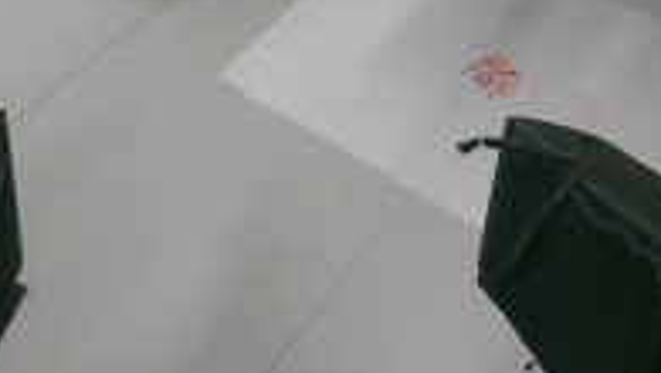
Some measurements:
Input: At what distance from the camera does the point at (76,361) appear? In centimetres, please. Roughly is fine.
Output: 15
Input: Tell me the distance between the point at (242,296) and the point at (469,259). In centimetres, please. Roughly is fine.
Output: 6
Input: Please report the distance between the lens and the point at (242,296). In centimetres, please. Roughly is fine.
Output: 16
Input: Which one's further back, the point at (469,259) or the point at (557,72)?
Output: point at (557,72)
Input: Of the two, the point at (42,296) and the point at (516,69), which is closest to the camera?
Output: point at (42,296)
Input: If I'm looking through this camera, how far away is the point at (62,45)? In centimetres, please. Roughly is fine.
Output: 20
Input: Quick check: how far is the point at (516,69) from the point at (42,296)? In centimetres, please. Roughly is fine.
Output: 15
